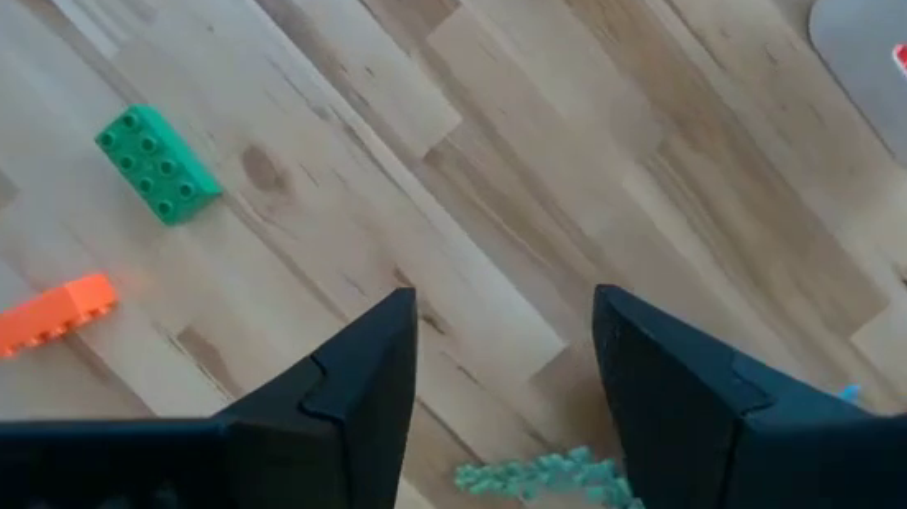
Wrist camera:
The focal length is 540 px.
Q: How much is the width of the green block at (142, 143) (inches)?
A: 1.4 in.
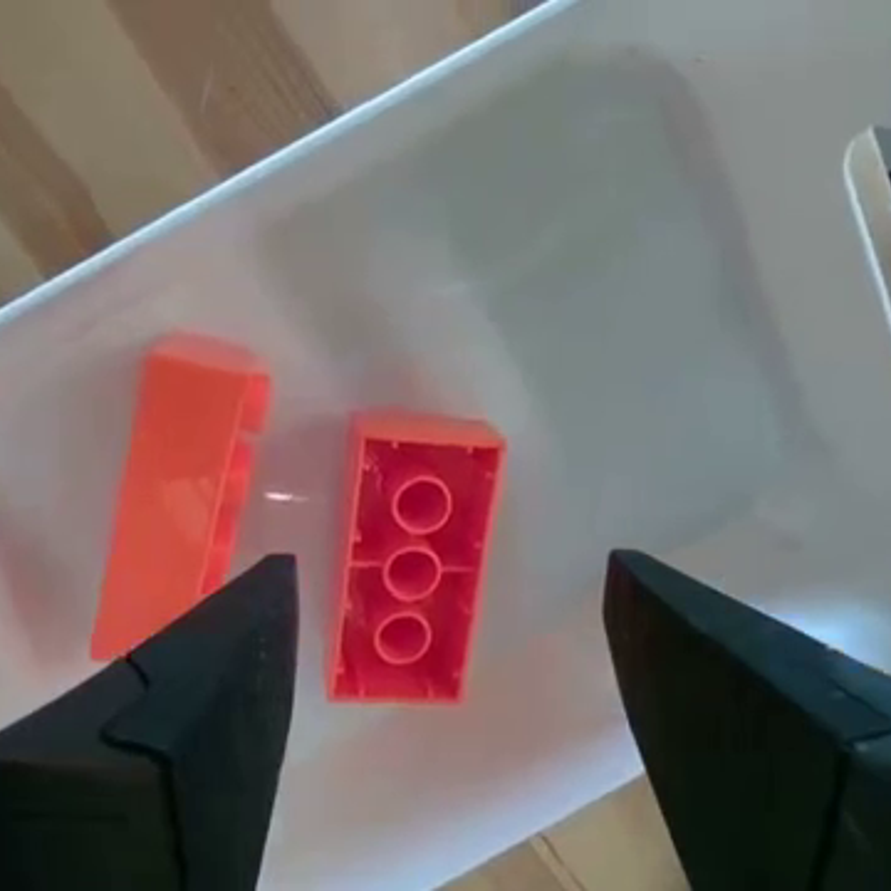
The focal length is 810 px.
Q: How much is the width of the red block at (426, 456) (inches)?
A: 1.2 in.
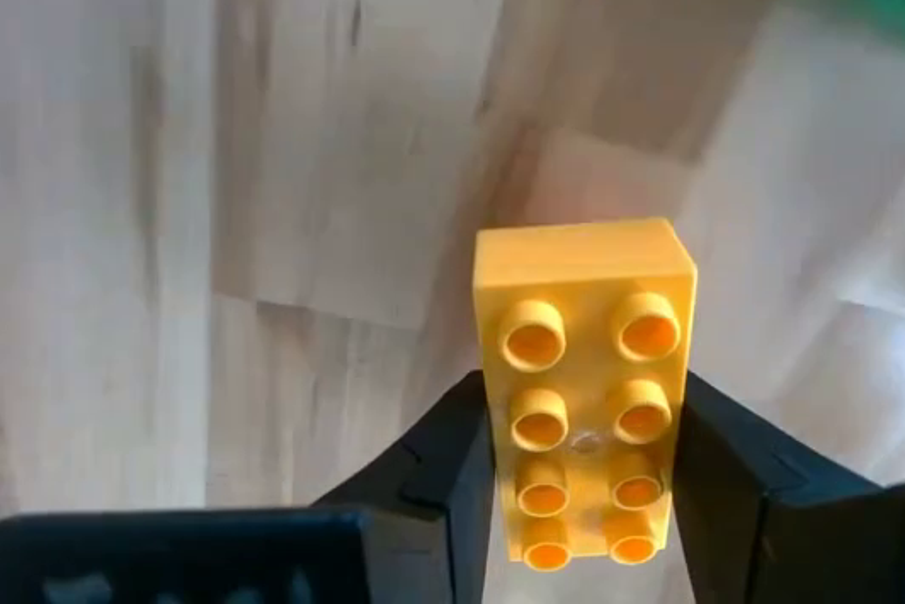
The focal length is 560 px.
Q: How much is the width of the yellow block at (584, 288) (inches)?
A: 1.2 in.
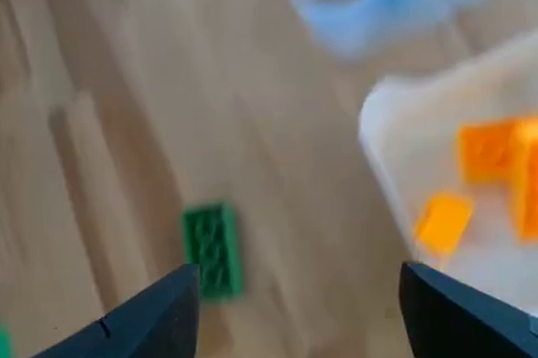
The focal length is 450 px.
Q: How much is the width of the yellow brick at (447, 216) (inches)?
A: 0.9 in.
